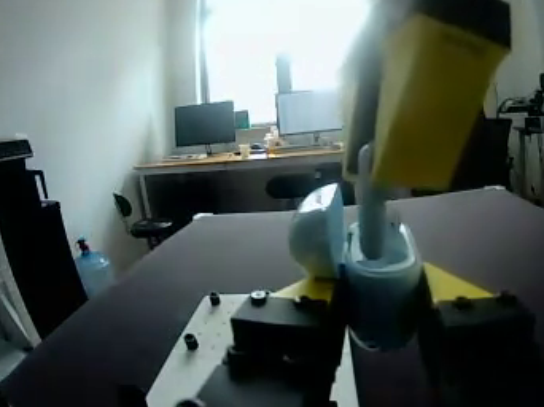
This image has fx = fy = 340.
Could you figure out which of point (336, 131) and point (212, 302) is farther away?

point (336, 131)

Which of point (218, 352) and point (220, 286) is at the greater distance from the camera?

point (220, 286)

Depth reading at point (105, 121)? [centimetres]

212.6

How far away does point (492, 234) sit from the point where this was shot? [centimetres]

39.8

